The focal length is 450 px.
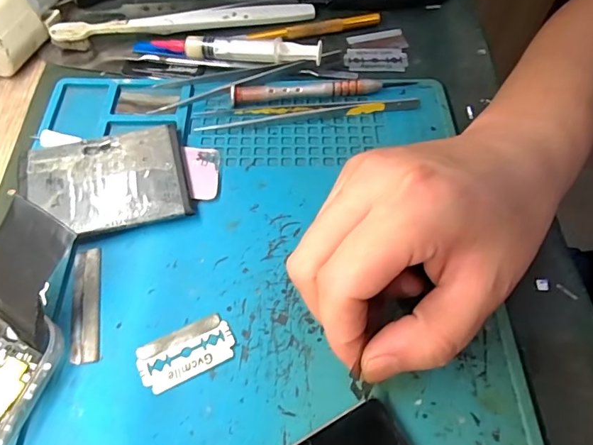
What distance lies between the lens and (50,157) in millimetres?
236

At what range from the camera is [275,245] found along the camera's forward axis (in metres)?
0.227

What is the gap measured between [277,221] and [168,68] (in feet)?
0.465

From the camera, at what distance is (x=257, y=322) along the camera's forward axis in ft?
0.673

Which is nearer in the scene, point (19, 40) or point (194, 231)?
point (194, 231)

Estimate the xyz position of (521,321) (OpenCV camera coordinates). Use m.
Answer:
(0.103, 0.046, 0.214)

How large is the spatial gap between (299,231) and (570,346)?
5.17 inches

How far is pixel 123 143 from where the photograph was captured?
9.64 inches

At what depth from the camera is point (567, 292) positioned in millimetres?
220

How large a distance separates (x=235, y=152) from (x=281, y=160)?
0.028 m

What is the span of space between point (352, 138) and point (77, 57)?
8.13 inches

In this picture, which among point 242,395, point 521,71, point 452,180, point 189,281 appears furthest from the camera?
point 521,71

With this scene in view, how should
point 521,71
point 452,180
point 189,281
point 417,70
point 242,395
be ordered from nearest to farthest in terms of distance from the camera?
point 452,180 < point 242,395 < point 189,281 < point 521,71 < point 417,70

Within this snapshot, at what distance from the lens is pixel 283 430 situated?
18.2 centimetres

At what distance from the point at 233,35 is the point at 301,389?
0.241 metres

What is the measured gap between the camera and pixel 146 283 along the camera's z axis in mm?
214

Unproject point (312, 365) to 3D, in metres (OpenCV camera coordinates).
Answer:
(0.006, 0.063, 0.196)

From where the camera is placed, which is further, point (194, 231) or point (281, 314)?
point (194, 231)

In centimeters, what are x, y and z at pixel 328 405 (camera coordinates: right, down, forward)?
(1.3, 7.6, 18.8)

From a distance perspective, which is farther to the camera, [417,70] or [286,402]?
[417,70]

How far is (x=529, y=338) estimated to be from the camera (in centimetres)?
20.9

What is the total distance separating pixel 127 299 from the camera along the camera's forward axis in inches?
8.21

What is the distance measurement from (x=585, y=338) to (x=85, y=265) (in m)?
0.234
